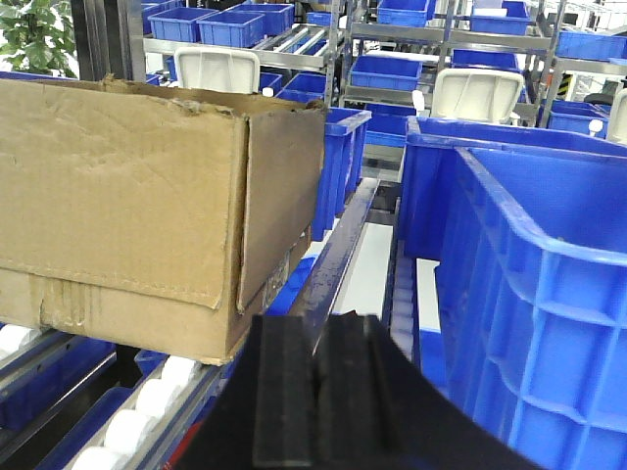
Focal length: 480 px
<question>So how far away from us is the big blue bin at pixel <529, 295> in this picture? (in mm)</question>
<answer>231 mm</answer>
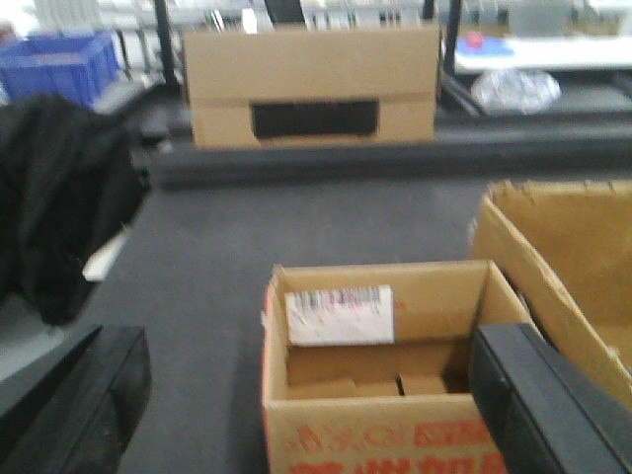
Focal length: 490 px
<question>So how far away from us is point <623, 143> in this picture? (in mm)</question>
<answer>936 mm</answer>
